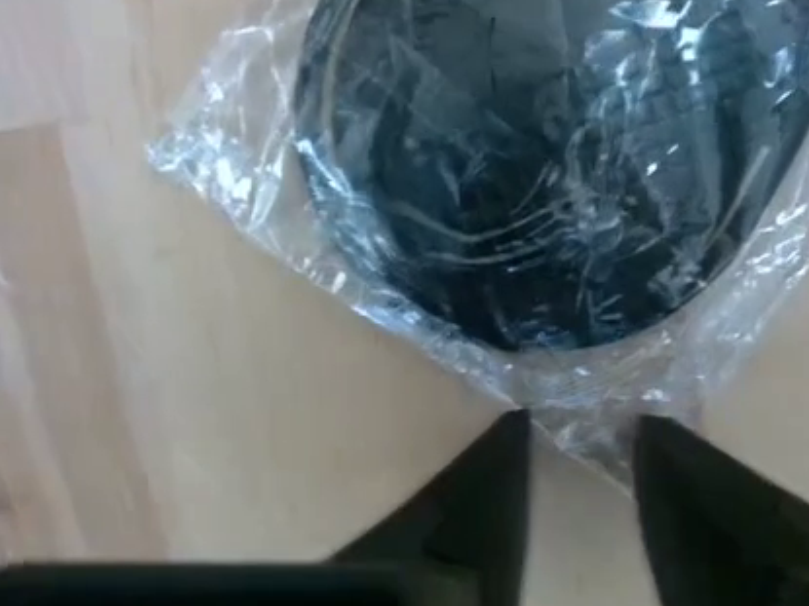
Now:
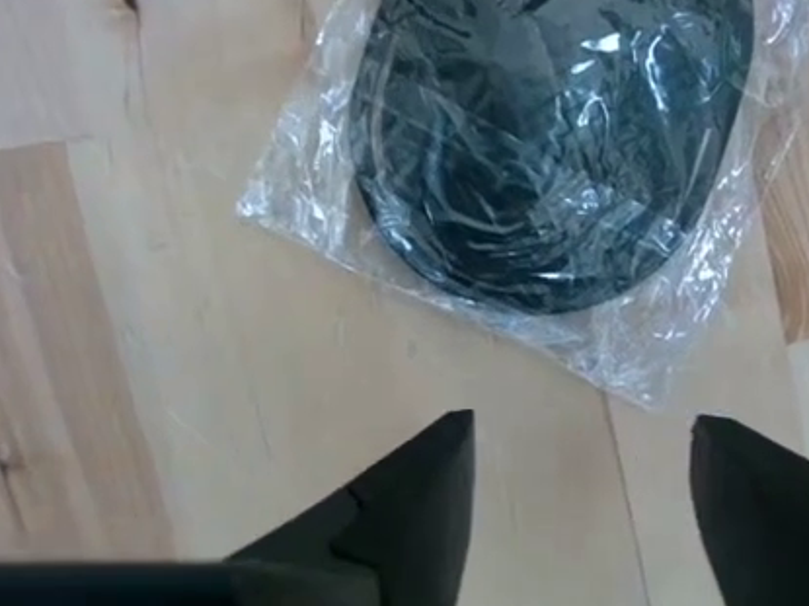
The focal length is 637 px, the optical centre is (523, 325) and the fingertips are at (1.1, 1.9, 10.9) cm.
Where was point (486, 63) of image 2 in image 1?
[481, 16]
